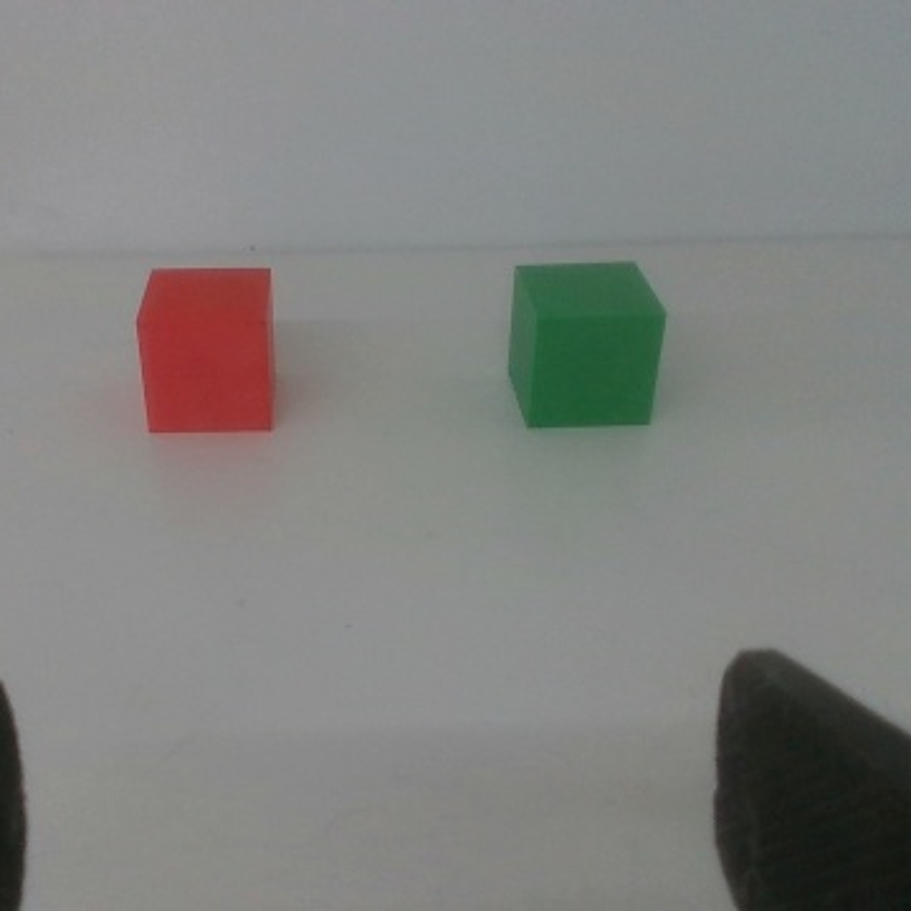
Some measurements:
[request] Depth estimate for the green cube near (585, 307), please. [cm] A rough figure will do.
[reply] 45
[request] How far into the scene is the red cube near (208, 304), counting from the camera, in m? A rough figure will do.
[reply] 0.45
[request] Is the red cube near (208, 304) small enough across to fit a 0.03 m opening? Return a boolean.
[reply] false
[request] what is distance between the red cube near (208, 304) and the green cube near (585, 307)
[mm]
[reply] 148
